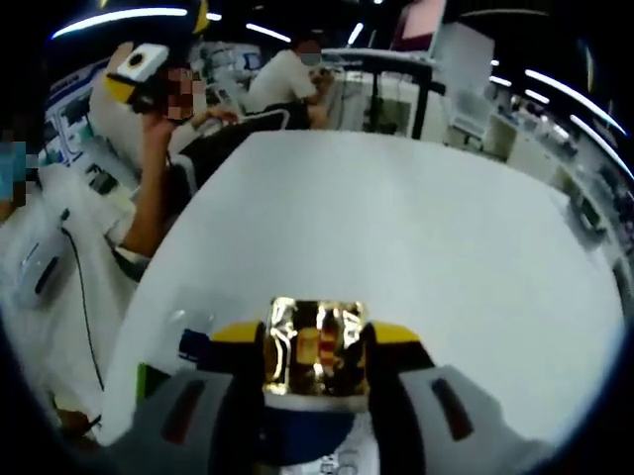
Q1. Which one is closer to the lens, the point at x=370, y=273 or the gold-capped bottle at x=317, y=354, in this image?
A1. The gold-capped bottle at x=317, y=354

Q2. Can you tell if the seated person at x=287, y=79 is more than 200 centimeters away from the camera? Yes or no?
A2. No

Q3. dist the gold-capped bottle at x=317, y=354 to the point at x=370, y=273? Round it.
A3. ~8 centimeters

Q4. What's the as-the-crow-flies distance from the point at x=384, y=295 to the point at x=282, y=347? Round it.
A4. ~8 centimeters

Q5. Range to the point at x=231, y=264? Round it.
A5. ~16 centimeters

Q6. What's the distance to the point at x=282, y=347 from the camera position? Round it.
A6. ~10 centimeters

Q7. Which object lies further away from the lens, the point at x=384, y=295 or the point at x=317, y=92?
A7. The point at x=317, y=92

